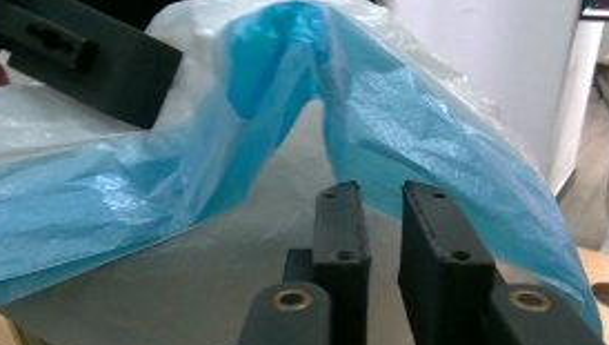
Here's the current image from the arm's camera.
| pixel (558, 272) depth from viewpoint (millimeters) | 116 |
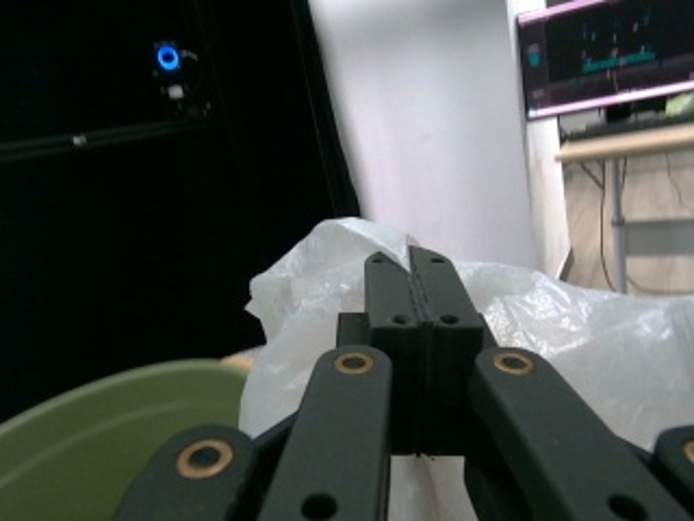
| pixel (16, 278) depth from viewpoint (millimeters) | 1118 |
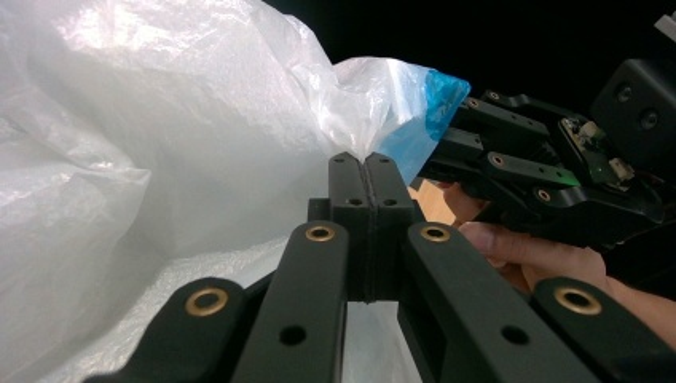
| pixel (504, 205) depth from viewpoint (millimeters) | 164 |
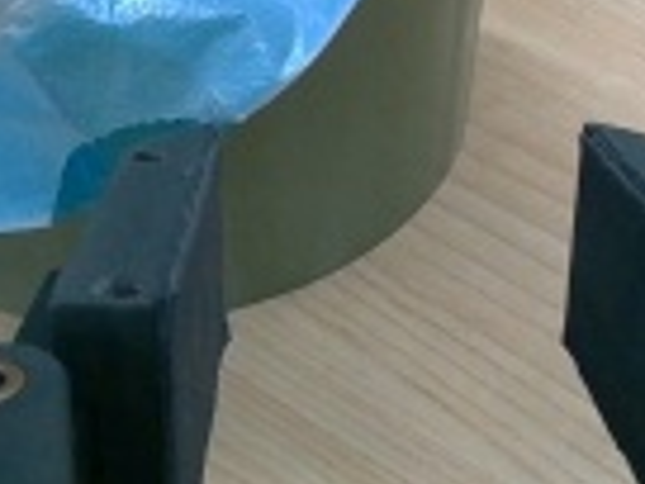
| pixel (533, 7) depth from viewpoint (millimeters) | 314 |
